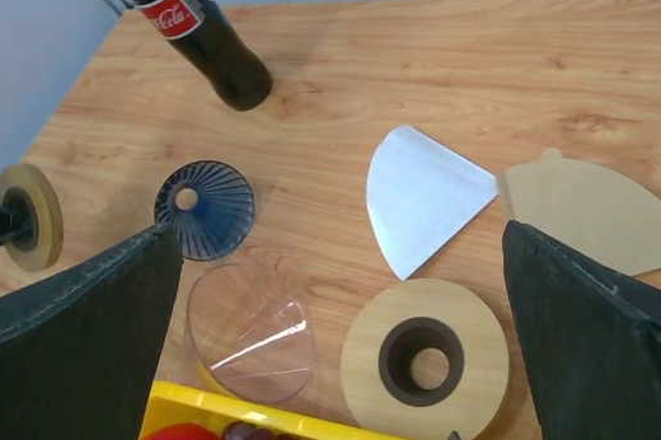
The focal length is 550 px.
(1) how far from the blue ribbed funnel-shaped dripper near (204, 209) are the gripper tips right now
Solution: The fingertips are 40.1 centimetres from the blue ribbed funnel-shaped dripper near (204, 209).
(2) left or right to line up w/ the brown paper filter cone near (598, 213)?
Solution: Easy: right.
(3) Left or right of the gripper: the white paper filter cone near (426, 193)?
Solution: Pretty sure it's right.
